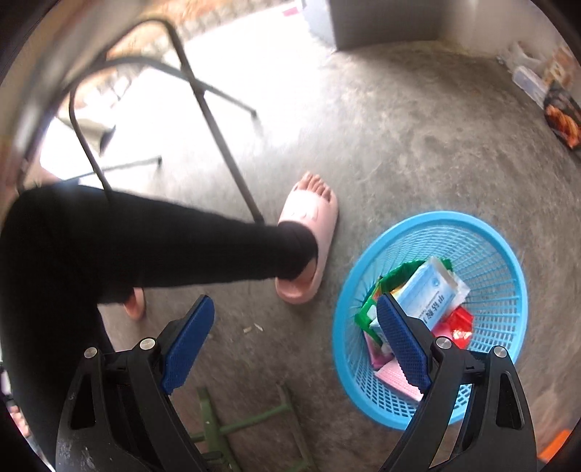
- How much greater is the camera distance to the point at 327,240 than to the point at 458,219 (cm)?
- About 23.5 cm
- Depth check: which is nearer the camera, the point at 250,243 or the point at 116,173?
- The point at 250,243
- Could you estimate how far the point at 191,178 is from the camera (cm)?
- About 63.3 cm
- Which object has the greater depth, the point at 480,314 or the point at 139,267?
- The point at 480,314
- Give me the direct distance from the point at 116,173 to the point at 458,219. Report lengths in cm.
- About 131.1 cm
